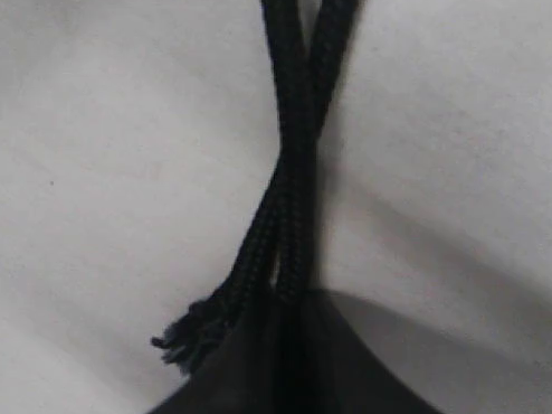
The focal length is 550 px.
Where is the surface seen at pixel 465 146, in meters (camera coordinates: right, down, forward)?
(0.035, -0.011, 0.103)

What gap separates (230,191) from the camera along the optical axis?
0.120m

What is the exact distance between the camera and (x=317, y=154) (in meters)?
0.112

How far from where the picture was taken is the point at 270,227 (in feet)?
0.381

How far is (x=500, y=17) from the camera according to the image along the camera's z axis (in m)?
0.096

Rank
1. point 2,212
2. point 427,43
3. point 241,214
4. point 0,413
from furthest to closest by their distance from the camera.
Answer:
1. point 0,413
2. point 2,212
3. point 241,214
4. point 427,43

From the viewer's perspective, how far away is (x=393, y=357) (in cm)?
11.9

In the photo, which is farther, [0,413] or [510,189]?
[0,413]

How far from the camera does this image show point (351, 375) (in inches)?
3.23

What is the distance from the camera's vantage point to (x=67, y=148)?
131mm

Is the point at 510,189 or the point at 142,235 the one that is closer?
the point at 510,189

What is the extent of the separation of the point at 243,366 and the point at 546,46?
0.242 feet

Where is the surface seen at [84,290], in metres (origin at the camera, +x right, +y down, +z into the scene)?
(-0.049, 0.021, 0.141)

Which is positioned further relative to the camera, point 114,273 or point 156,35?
point 114,273

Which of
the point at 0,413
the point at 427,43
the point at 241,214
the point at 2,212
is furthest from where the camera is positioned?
the point at 0,413

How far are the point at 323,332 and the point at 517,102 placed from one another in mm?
53

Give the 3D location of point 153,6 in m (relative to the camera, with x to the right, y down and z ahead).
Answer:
(-0.025, -0.042, 0.115)

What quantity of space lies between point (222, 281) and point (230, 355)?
0.125ft

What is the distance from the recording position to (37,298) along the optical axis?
146 millimetres

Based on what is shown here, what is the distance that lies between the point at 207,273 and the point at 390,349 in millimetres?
44

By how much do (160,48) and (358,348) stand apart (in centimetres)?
7.3

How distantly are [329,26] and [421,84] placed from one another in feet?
0.067

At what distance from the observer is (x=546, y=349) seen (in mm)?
108
